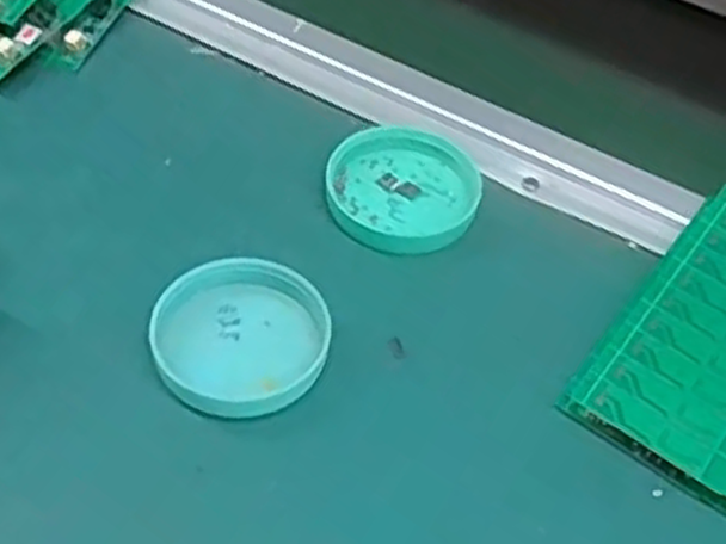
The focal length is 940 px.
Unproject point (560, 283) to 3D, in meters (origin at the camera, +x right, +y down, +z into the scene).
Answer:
(0.084, 0.005, 0.395)

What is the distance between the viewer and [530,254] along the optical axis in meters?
0.403

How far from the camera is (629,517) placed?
12.77 inches

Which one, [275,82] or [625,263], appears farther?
[275,82]

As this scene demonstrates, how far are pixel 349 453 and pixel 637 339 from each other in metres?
0.118

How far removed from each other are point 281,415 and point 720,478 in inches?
6.16

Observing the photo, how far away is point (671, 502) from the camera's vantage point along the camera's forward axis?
32.8 centimetres

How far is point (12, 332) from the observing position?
0.354 metres

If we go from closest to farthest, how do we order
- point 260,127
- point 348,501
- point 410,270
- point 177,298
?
point 348,501 → point 177,298 → point 410,270 → point 260,127

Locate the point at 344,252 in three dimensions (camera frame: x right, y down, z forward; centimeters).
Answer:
(-0.8, -0.8, 39.5)

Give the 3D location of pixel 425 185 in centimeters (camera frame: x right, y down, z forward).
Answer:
(2.8, -3.9, 41.8)

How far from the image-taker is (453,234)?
40.7 centimetres

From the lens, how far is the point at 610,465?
338 mm

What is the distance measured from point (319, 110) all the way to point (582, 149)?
0.511 ft

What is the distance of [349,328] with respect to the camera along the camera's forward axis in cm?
36.4

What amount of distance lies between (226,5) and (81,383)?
246 millimetres

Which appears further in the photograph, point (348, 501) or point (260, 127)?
point (260, 127)

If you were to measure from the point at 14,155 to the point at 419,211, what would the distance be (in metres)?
0.181

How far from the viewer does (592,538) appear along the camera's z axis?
12.55 inches

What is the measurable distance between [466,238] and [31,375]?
184 mm

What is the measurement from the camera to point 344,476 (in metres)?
0.328

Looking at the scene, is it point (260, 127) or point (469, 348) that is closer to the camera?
point (469, 348)

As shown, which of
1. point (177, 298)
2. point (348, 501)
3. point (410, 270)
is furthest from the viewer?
point (410, 270)
